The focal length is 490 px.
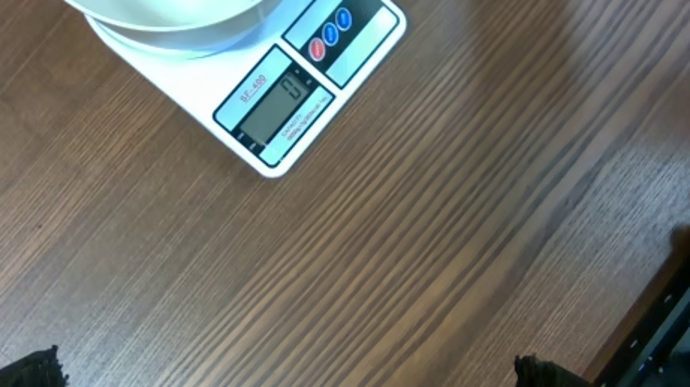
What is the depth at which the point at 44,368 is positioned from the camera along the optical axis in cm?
8.3

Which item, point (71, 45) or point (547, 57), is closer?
point (71, 45)

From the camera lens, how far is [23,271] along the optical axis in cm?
31.1

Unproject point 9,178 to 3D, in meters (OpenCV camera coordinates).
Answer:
(-0.233, -0.011, 0.317)

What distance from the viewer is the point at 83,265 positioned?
0.32m

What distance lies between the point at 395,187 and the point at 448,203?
0.129 ft

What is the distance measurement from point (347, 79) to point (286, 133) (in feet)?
0.19

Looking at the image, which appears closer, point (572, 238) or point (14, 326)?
point (14, 326)

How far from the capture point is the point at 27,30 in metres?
0.33

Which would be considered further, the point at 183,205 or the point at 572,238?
the point at 572,238

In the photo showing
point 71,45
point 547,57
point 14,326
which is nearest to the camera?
point 14,326

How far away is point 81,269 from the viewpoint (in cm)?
31.6

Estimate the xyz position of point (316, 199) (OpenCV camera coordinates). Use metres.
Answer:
(-0.021, 0.004, 0.342)

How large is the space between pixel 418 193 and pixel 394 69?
0.302ft

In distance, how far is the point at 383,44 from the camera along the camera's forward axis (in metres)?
0.34

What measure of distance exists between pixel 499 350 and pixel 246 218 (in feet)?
0.65

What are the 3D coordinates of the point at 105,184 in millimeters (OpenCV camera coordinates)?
(-167, -6, 325)

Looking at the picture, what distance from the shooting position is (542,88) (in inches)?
14.65

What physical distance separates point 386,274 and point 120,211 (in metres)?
0.19

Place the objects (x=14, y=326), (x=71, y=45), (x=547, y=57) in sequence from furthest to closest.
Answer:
(x=547, y=57), (x=71, y=45), (x=14, y=326)

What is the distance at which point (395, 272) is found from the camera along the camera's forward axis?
0.34m

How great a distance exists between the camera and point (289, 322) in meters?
0.33

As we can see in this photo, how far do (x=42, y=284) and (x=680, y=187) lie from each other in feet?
1.51
